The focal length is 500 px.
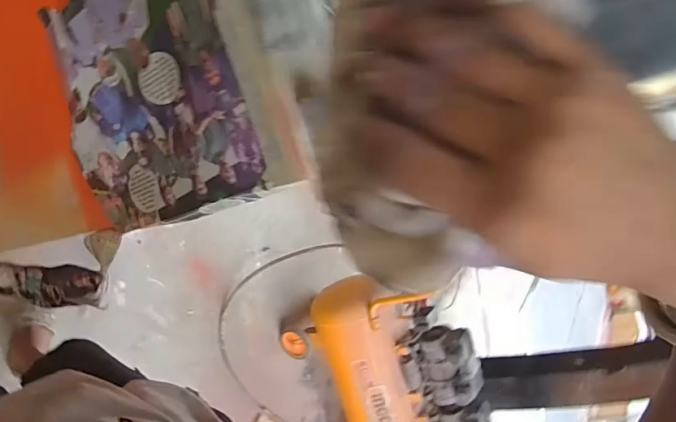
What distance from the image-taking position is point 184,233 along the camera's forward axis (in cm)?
157.9

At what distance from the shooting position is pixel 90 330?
1.236 m

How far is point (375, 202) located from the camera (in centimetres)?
21.5

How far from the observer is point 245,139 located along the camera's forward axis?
0.324 metres

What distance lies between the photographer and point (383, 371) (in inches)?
67.27

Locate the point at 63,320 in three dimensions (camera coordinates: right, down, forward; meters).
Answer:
(-0.732, 0.321, 1.190)

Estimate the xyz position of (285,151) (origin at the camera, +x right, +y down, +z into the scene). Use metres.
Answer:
(-0.033, -0.037, 0.313)

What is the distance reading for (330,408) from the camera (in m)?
2.063

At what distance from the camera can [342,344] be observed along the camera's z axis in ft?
5.771

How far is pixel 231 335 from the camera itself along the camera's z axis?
5.553ft

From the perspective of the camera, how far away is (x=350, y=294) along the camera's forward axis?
172.8cm
